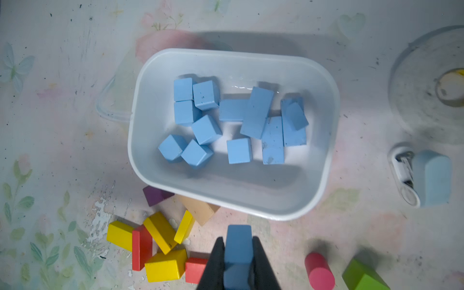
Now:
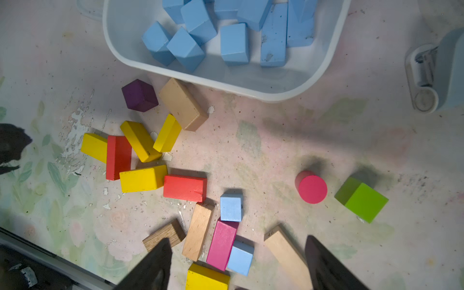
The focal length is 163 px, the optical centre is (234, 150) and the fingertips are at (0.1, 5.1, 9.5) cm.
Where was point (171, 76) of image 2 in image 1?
[190, 196]
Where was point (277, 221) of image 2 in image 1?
out of view
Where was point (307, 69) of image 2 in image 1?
[305, 167]
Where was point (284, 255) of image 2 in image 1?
out of view
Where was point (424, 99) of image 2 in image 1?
[408, 195]
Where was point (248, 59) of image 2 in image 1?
[251, 158]
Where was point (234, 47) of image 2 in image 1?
[240, 158]
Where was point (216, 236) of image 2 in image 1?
out of view
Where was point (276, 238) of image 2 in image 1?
out of view
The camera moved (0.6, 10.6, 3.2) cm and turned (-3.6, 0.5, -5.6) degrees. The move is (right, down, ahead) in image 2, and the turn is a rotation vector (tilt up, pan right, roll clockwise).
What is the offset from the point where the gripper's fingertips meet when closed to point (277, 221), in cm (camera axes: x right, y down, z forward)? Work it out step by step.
Match in image 1: out of view, so can't triangulate
Depth: about 21.7 cm
Right of the camera: about 5.7 cm
Down from the camera: about 8.8 cm
From the fingertips = (right, down, depth) - fingertips = (5.7, 8.8, 21.7) - (0.1, 5.1, 9.5) = (5.6, 3.7, 12.2) cm
Would closing now pinch that exact spot? no
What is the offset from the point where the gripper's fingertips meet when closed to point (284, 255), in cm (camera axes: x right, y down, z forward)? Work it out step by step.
Match in image 1: out of view, so can't triangulate
Depth: about 20.2 cm
Right of the camera: about 6.2 cm
Down from the camera: about 12.2 cm
From the fingertips = (right, down, depth) - fingertips = (6.2, 12.2, 20.2) - (0.1, 5.1, 9.5) = (6.1, 7.1, 10.7) cm
Would closing now pinch that exact spot? no
